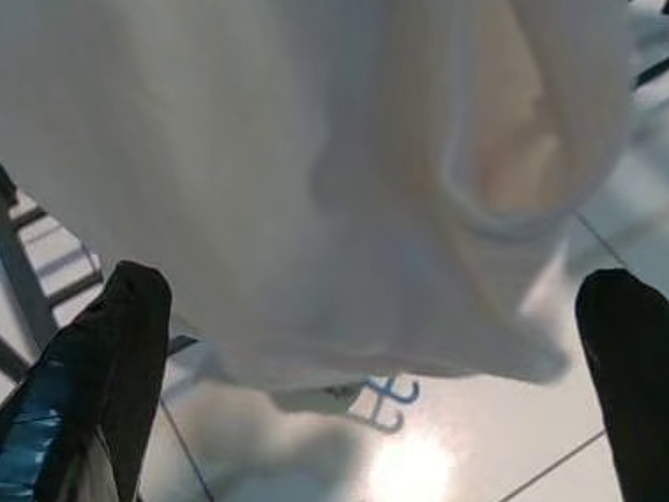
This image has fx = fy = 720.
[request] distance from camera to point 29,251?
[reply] About 857 millimetres
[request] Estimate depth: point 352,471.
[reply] About 779 millimetres
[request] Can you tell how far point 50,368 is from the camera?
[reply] About 74 millimetres
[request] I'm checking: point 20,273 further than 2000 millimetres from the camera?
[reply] No
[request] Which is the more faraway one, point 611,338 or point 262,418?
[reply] Point 262,418
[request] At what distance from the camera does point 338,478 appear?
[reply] About 778 millimetres
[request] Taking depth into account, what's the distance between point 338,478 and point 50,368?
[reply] About 740 millimetres
